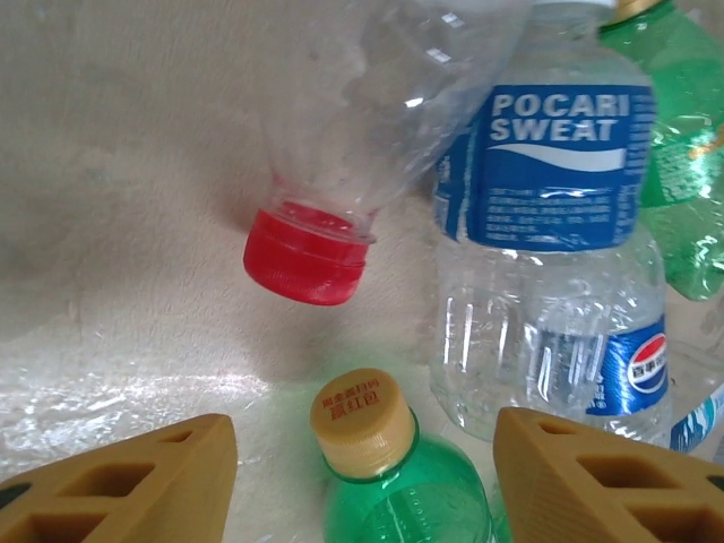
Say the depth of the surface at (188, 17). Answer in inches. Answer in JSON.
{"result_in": 4.3}
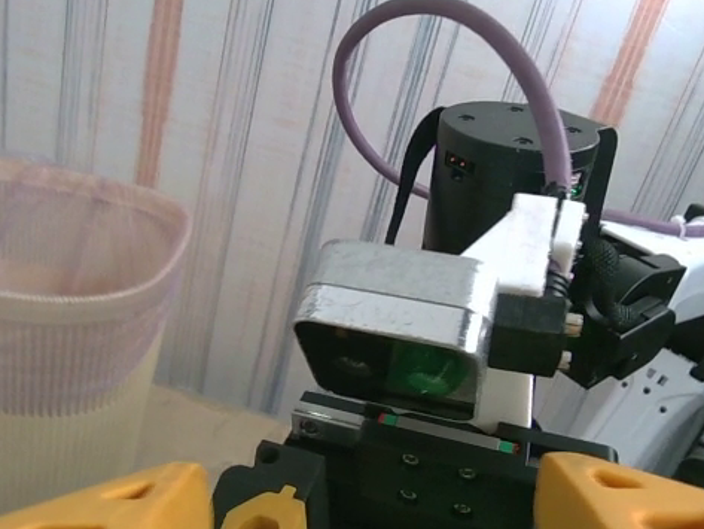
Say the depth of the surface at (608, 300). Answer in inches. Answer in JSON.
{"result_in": 10.1}
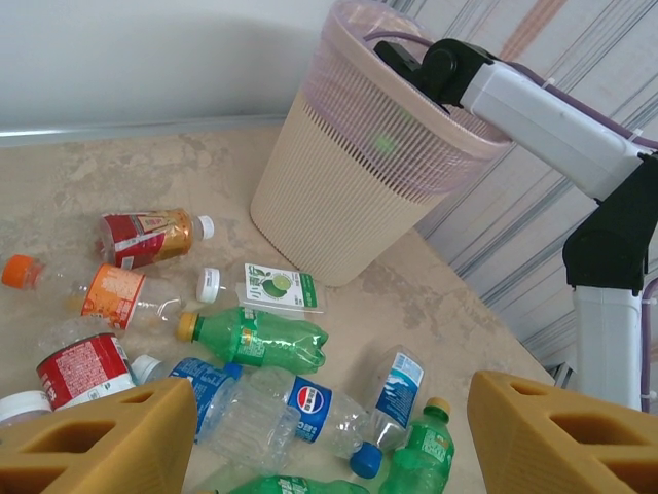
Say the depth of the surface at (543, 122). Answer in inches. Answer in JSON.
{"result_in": 15.9}
